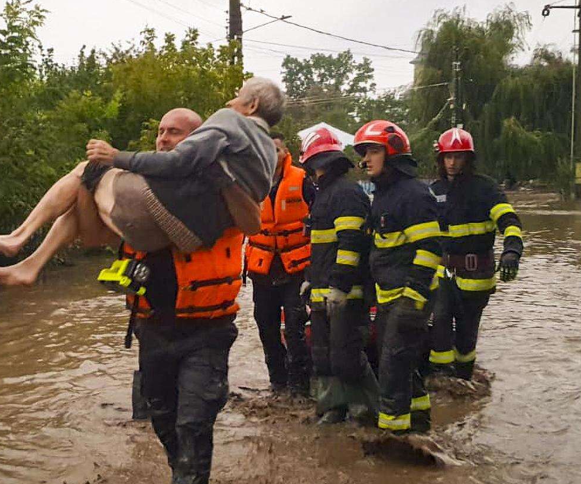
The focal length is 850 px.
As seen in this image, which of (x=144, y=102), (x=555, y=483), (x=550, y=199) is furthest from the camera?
(x=550, y=199)

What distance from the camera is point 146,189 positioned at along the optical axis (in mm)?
3491

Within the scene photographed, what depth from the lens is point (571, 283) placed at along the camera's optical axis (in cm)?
1205

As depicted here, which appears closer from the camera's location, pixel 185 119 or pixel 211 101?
pixel 185 119

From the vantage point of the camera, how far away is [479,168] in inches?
1413

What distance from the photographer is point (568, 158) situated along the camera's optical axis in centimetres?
3780

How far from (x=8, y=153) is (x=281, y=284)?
267 inches

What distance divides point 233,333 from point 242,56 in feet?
59.9

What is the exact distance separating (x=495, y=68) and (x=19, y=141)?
31489 mm

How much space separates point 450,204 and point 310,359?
65.2 inches

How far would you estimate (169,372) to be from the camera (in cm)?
386

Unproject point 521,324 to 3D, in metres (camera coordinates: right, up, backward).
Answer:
(2.48, -0.89, -9.15)

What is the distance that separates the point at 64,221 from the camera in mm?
3633

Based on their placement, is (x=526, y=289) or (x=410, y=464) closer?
(x=410, y=464)

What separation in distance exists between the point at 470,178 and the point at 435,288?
1796 millimetres

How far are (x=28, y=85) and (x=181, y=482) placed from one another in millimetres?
11304

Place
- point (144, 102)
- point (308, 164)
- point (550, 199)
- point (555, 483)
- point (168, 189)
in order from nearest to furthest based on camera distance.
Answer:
point (168, 189) → point (555, 483) → point (308, 164) → point (144, 102) → point (550, 199)

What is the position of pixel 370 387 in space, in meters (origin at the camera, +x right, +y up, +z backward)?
(0.56, -1.01, -5.89)

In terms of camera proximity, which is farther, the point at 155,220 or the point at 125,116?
the point at 125,116

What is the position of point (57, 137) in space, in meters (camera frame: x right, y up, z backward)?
(-3.77, 1.68, -13.72)

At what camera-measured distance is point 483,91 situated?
131 feet

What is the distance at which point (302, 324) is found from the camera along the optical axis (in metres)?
6.67

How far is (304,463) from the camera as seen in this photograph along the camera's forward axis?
199 inches
